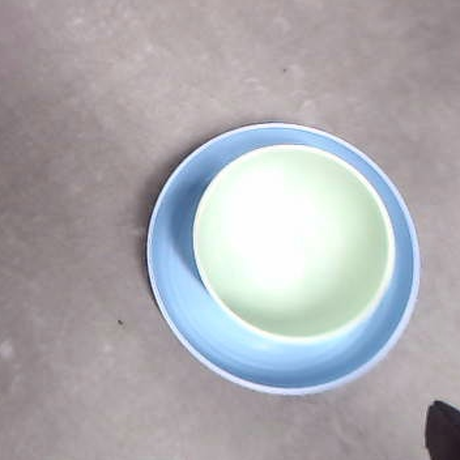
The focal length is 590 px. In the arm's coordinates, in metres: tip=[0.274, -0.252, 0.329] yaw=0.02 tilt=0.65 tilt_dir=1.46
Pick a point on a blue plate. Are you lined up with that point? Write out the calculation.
Blue plate: at (265, 363)
Going straight down, the gripper lands at: (169, 442)
Offset right in the picture ≈ 0.068 m
Offset up in the picture ≈ 0.055 m
Picture right, in the arm's axes = (cos(yaw), sin(yaw)) = (cos(0.02), sin(0.02)) = (1.000, 0.020)
Picture up, in the arm's axes = (-sin(yaw), cos(yaw)) = (-0.020, 1.000)
Move = offset right × picture right + offset up × picture up = 0.068 × (1.000, 0.020) + 0.055 × (-0.020, 1.000) = (0.067, 0.056) m
New position = tip + move = (0.274, -0.252) + (0.067, 0.056) = (0.341, -0.196) m
Distance to move = √(0.067² + 0.056²) = 0.087 m
Lined up (within 0.02 m)? 0.087 ≥ 0.02, so no
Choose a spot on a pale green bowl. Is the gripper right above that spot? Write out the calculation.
Pale green bowl: at (294, 238)
Going straight down, the gripper lands at: (169, 442)
Offset right in the picture ≈ 0.093 m
Offset up in the picture ≈ 0.150 m
Picture right, in the arm's axes = (cos(yaw), sin(yaw)) = (cos(0.02), sin(0.02)) = (1.000, 0.020)
Picture up, in the arm's axes = (-sin(yaw), cos(yaw)) = (-0.020, 1.000)
Move = offset right × picture right + offset up × picture up = 0.093 × (1.000, 0.020) + 0.150 × (-0.020, 1.000) = (0.090, 0.152) m
New position = tip + move = (0.274, -0.252) + (0.090, 0.152) = (0.364, -0.100) m
Distance to move = √(0.090² + 0.152²) = 0.177 m
Lined up (within 0.02 m)? 0.177 ≥ 0.02, so no
